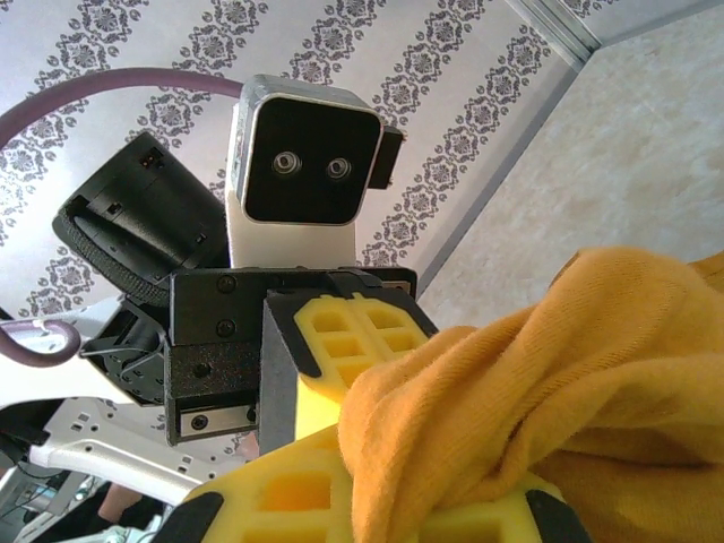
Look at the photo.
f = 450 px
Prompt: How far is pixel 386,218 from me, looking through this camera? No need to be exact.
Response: 77cm.

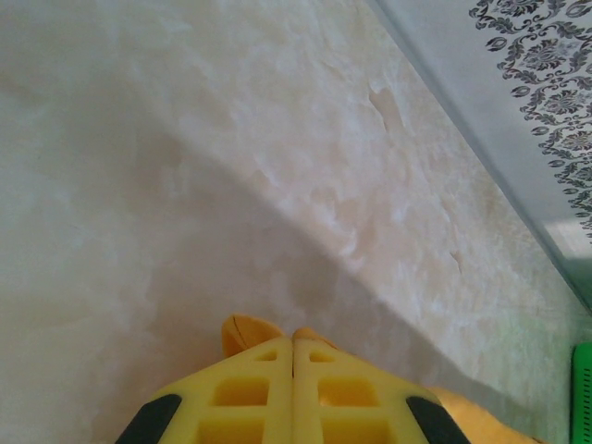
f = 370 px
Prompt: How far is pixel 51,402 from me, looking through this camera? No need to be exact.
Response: 13cm.

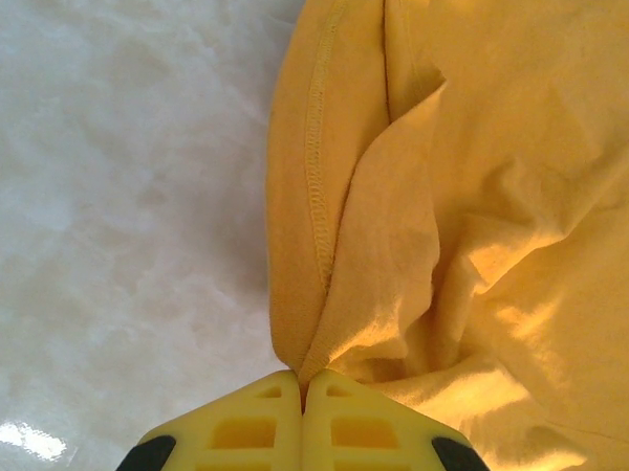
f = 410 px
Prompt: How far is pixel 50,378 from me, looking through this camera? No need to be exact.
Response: 18cm.

